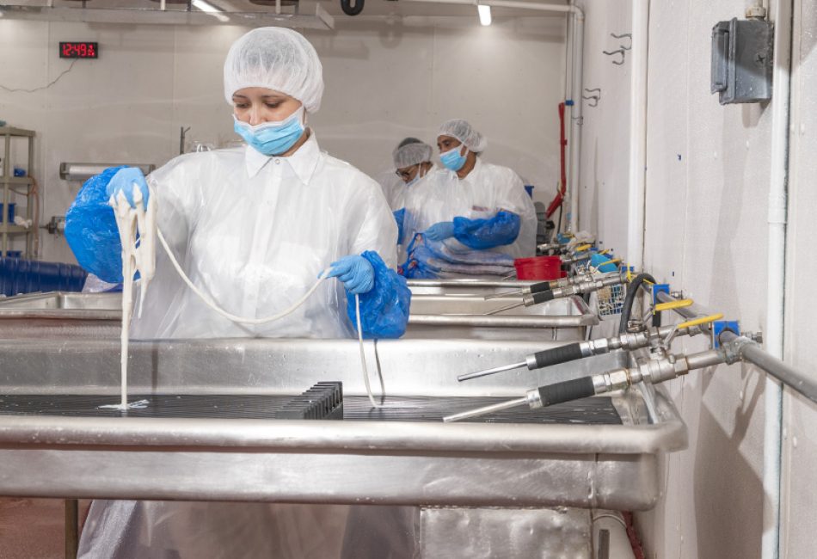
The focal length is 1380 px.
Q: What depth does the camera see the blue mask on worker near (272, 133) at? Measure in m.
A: Close to 3.289 metres.
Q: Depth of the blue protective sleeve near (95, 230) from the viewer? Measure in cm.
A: Depth: 300.5 centimetres.
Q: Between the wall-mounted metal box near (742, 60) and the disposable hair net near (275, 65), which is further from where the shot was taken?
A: I think the disposable hair net.
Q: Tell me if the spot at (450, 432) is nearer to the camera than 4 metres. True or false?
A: True.
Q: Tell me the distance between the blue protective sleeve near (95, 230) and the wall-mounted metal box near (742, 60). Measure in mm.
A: Somewhere around 1418 millimetres.
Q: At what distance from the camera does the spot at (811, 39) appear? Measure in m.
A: Maybe 2.262 metres.
